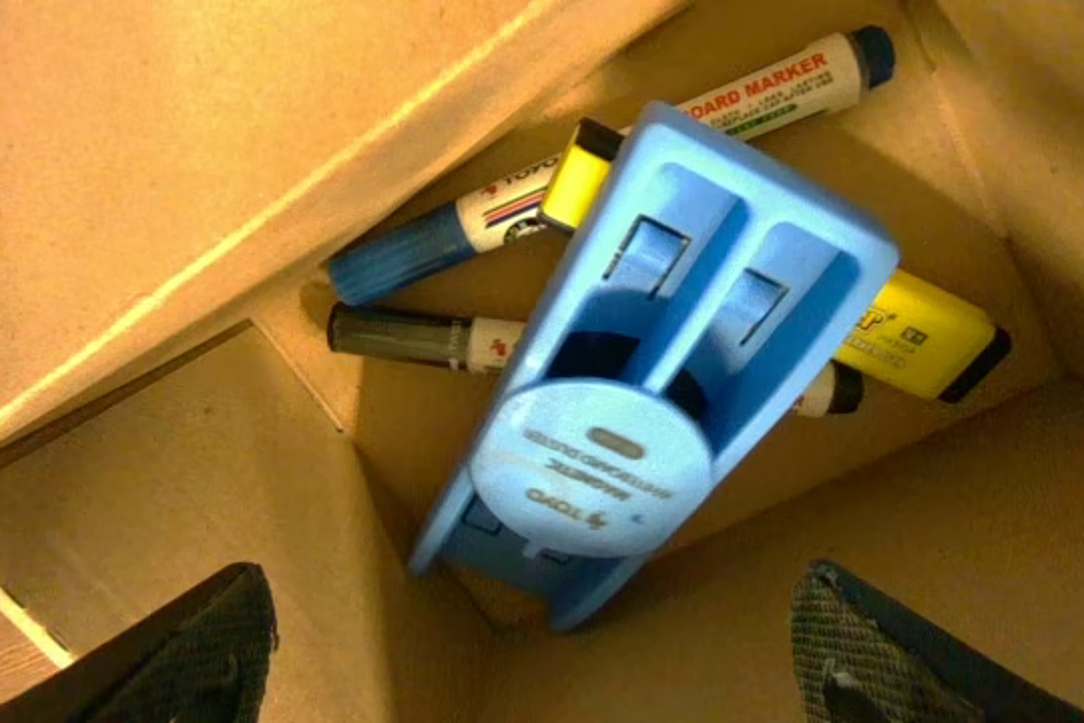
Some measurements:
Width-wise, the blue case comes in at 0.05 m.
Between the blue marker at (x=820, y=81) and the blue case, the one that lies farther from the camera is the blue marker.
